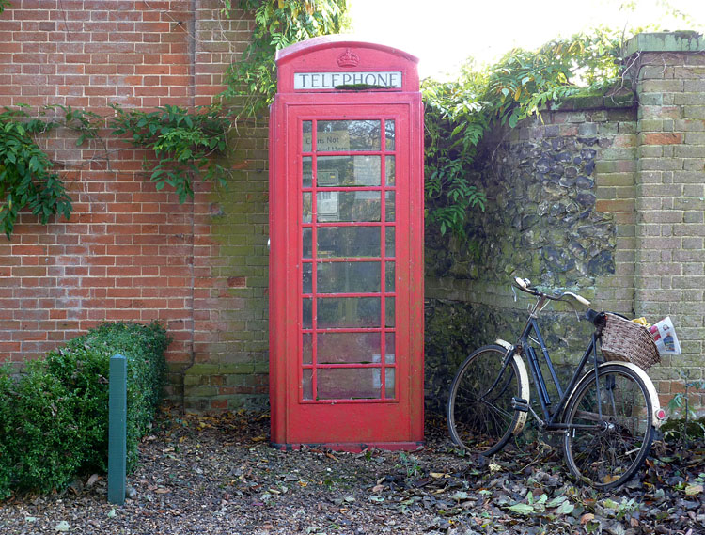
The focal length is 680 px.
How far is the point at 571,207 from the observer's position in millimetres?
4797

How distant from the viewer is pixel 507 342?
502cm

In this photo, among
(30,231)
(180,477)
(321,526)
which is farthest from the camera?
(30,231)

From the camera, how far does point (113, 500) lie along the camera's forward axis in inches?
149

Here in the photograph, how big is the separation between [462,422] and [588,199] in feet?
7.08

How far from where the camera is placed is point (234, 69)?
5.92 metres

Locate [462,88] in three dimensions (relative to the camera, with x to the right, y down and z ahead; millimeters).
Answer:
(917, -1482, 5676)

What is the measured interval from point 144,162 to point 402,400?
121 inches

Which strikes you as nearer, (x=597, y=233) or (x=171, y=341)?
(x=597, y=233)

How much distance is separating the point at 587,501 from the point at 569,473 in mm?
450

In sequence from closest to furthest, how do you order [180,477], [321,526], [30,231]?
[321,526]
[180,477]
[30,231]

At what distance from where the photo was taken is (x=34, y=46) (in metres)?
5.93

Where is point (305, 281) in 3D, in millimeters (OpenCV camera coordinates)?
(-338, 101, 4875)

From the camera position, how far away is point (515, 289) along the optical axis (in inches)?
199

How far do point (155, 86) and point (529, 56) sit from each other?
318cm

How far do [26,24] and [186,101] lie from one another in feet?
4.95

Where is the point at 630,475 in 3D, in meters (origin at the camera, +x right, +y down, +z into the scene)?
(1.54, 1.15, 3.79)

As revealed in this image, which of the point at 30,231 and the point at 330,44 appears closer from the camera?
the point at 330,44

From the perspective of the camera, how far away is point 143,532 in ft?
11.4

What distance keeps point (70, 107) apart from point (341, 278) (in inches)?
116

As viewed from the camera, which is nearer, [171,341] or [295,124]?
[295,124]

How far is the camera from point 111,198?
599cm

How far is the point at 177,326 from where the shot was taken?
6055 millimetres
